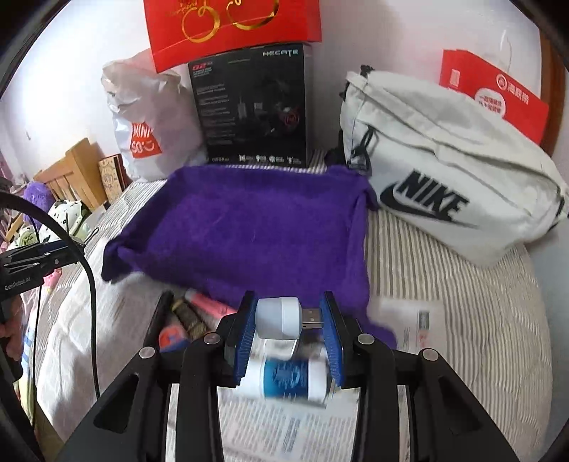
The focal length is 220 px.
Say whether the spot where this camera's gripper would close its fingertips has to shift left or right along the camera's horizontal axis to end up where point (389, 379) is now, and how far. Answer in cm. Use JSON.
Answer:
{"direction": "right", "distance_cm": 2.9}

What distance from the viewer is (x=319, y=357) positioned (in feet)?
0.602

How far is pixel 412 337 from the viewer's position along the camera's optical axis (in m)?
0.179

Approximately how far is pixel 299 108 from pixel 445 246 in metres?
0.309

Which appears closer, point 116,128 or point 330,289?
point 330,289

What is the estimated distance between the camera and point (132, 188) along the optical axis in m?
0.422

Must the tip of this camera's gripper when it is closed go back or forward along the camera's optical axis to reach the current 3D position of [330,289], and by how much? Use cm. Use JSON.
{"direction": "forward", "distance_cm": 9.6}

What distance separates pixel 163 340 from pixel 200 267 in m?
0.103

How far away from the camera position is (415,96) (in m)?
0.197

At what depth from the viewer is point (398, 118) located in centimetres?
22.3

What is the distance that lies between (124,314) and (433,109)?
18.91 inches

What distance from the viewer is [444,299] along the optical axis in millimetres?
205

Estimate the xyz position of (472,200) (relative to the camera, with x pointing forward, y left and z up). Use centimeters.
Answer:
(18.4, -21.3, 4.8)

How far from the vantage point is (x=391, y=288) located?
0.224 metres

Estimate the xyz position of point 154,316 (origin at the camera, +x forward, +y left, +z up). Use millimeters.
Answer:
(202, 152, -83)

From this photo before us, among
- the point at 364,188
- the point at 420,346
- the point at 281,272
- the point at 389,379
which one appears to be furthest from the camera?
the point at 364,188

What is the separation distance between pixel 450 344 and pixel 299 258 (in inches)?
8.01

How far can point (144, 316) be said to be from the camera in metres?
0.214

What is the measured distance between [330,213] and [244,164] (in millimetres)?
221

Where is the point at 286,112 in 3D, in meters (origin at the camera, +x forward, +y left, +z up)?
(0.317, 0.004, 0.214)

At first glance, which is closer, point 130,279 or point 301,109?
point 130,279

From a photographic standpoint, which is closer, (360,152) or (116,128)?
(360,152)

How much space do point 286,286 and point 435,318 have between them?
168mm

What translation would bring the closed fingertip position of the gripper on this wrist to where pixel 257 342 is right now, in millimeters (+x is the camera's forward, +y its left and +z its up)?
(67, 32, -61)

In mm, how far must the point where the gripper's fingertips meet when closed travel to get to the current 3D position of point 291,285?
104

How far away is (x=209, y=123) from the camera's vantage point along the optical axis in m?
0.355

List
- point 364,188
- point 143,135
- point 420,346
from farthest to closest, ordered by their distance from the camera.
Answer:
point 143,135, point 364,188, point 420,346
